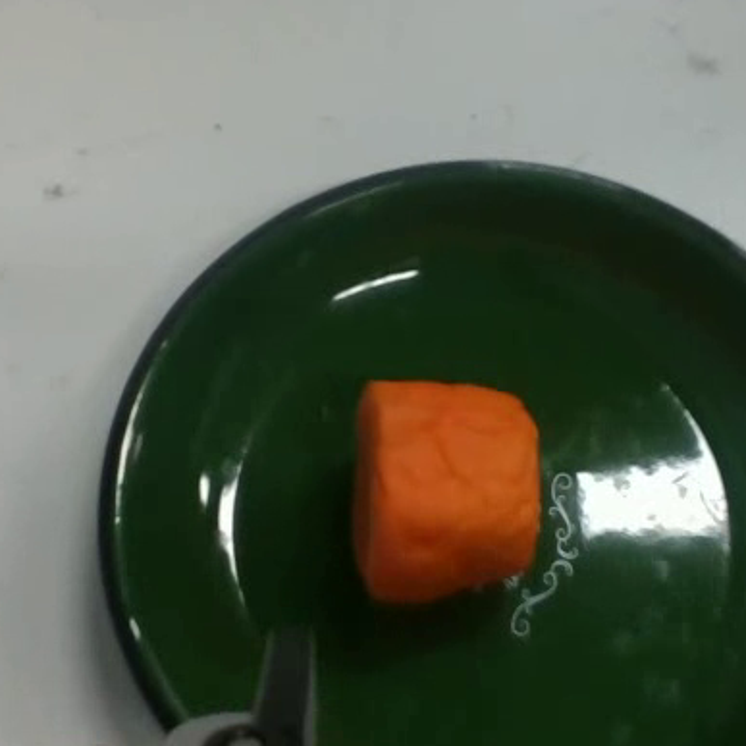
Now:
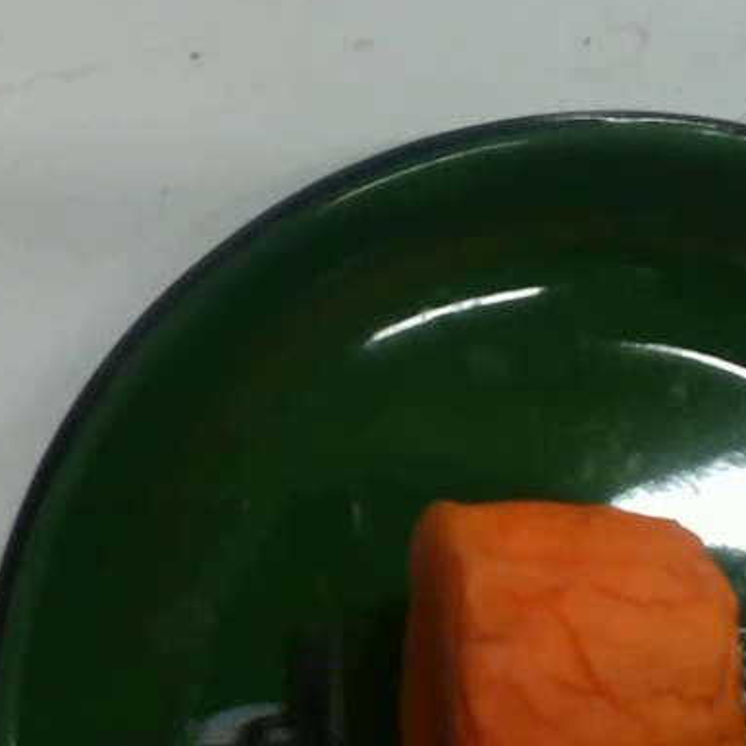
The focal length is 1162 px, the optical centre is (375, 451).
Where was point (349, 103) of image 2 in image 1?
[318, 157]
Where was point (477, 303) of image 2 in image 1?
[399, 277]
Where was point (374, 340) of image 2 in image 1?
[335, 299]
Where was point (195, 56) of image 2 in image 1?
[217, 127]
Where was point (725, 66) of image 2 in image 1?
[564, 131]
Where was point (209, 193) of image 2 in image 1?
[227, 215]
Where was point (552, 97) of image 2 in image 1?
[451, 152]
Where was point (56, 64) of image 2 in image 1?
[125, 133]
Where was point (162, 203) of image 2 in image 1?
[197, 222]
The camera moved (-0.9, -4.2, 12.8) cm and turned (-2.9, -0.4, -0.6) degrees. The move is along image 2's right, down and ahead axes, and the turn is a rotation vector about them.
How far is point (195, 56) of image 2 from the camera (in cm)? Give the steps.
Same point in image 1: (217, 127)
Lens distortion: small
Corrected for the turn = (217, 127) rotated by (2.9, 0.4, 0.6) degrees = (227, 61)
Shift in x = 227 - 195 = 32 px
Pixels from centre = 227 - 375 = -148 px
Depth = (focal length * move right - pixels from centre * move ahead) / shift = (1162 * (-0.9) - (-148) * 12.8) / 32 = (-1045.8 - (-1894.4)) / 32 = 848.6 / 32 = 26.5 cm
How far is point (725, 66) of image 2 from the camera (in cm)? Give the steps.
Same point in image 1: (564, 131)
Lens distortion: small
Corrected for the turn = (564, 131) rotated by (2.9, 0.4, 0.6) degrees = (579, 68)
Shift in x = 579 - 725 = -146 px
Pixels from centre = 579 - 375 = 204 px
Depth = (focal length * move right - pixels from centre * move ahead) / shift = (1162 * (-0.9) - 204 * 12.8) / (-146) = (-1045.8 - 2611.2) / (-146) = -3657 / (-146) = 25.0 cm
